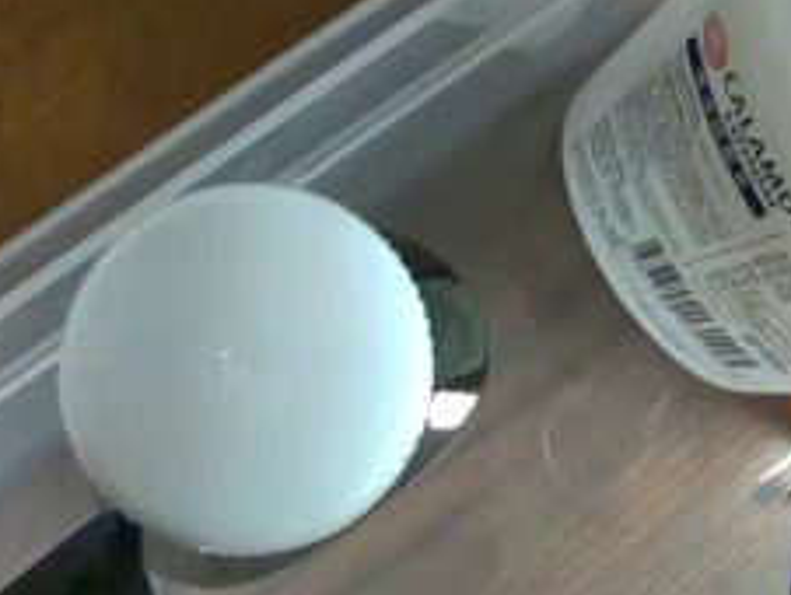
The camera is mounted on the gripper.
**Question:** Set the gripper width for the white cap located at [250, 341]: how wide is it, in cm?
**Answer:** 2.9 centimetres

